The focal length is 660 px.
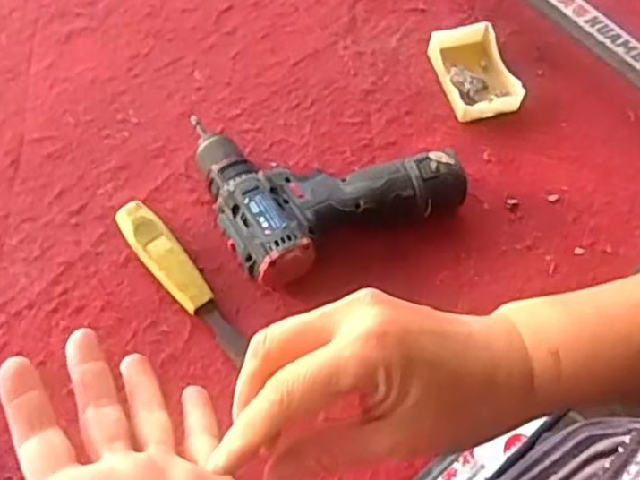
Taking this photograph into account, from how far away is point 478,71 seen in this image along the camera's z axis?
2.199 ft

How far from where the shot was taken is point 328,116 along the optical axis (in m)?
0.639

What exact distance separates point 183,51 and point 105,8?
10.8cm

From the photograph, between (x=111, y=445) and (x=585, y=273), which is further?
(x=585, y=273)

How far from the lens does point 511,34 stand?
69.1 cm

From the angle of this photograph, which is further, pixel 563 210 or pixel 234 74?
pixel 234 74

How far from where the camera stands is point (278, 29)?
69.7cm

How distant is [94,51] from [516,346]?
558 mm

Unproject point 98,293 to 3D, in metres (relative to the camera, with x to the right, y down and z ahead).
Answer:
(-0.182, 0.044, 0.549)

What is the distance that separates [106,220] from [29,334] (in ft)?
0.373

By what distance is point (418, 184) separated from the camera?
55.0 centimetres

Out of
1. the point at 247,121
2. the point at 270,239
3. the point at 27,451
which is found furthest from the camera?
the point at 247,121

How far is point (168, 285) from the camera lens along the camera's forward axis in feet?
1.772

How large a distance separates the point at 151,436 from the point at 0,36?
54.4 cm

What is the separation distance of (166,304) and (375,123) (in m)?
0.261

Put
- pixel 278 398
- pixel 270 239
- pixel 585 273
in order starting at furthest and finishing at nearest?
pixel 585 273, pixel 270 239, pixel 278 398

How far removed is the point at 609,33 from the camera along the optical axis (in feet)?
2.070

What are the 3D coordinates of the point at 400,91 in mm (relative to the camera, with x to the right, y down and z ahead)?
(80, -147, 656)

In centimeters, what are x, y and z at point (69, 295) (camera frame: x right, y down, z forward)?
(-20.6, 4.6, 54.9)

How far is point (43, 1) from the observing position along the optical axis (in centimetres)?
71.2

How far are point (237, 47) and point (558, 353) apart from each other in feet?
1.665

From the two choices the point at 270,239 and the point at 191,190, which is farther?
the point at 191,190

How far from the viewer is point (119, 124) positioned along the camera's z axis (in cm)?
63.6
